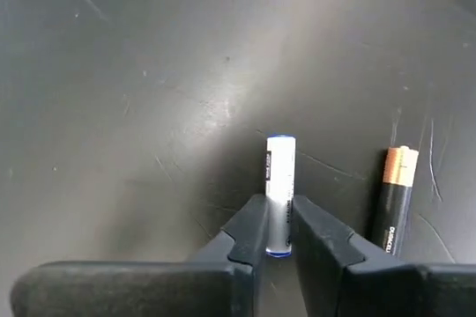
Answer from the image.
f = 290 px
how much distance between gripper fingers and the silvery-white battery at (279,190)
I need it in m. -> 0.015 m
